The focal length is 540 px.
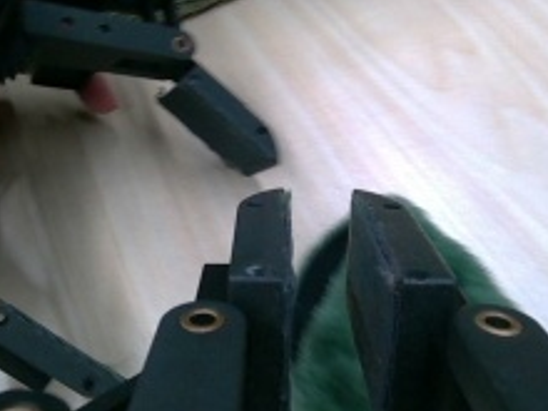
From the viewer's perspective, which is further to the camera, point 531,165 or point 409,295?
point 531,165

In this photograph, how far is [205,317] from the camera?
0.071 metres

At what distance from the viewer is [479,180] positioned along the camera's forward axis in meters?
0.181

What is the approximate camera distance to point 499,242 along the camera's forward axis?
0.169 m

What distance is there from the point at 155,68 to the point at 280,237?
0.106 metres

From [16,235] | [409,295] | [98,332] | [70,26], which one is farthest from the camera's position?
[16,235]

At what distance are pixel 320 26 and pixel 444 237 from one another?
109 millimetres

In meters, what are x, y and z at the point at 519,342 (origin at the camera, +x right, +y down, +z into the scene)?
(0.030, 0.017, 0.066)

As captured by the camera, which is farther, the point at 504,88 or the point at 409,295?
the point at 504,88

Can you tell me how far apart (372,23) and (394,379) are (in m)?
0.181

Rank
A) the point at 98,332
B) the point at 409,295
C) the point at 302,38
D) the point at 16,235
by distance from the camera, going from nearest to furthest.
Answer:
1. the point at 409,295
2. the point at 98,332
3. the point at 16,235
4. the point at 302,38

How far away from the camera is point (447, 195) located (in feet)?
0.590

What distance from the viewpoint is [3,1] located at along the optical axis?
0.449ft

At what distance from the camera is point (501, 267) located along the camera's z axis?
0.165 m

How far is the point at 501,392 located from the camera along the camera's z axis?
2.28 inches

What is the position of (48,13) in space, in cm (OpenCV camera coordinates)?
(-6.2, -5.3, 14.7)

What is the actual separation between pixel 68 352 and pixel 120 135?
0.099 m

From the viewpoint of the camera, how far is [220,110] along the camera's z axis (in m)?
0.169

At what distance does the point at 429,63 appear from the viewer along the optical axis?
21.0cm

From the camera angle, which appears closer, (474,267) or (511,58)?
(474,267)

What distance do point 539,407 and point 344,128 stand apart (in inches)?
5.97

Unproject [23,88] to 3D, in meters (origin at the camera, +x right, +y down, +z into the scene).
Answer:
(-0.109, -0.051, 0.232)
